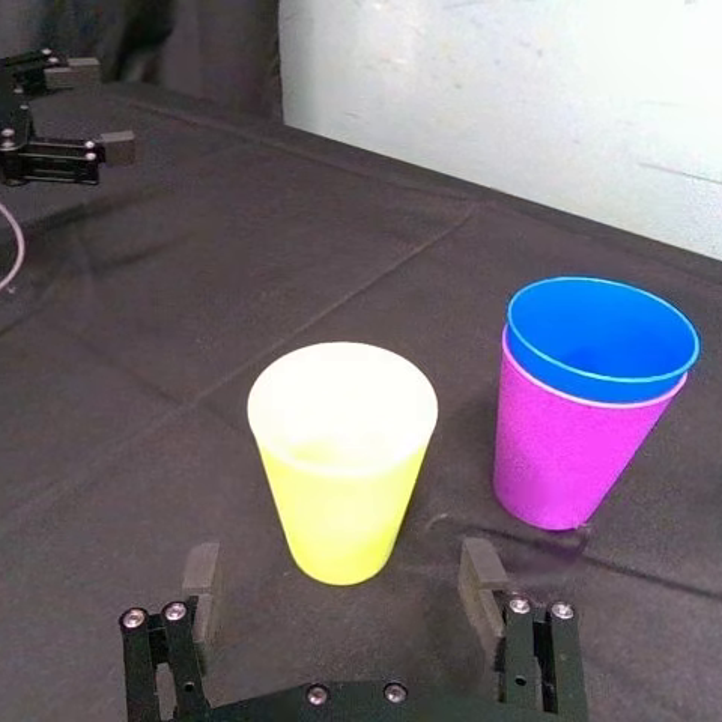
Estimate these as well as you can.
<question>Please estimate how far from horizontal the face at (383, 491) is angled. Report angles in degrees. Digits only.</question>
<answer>82</answer>
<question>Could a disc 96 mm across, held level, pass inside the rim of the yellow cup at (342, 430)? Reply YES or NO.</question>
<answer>NO</answer>
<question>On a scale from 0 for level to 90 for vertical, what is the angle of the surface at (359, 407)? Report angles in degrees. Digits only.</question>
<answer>81</answer>
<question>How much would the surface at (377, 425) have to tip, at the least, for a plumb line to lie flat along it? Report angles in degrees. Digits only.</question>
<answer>4</answer>
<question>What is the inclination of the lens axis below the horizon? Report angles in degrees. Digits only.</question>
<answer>40</answer>
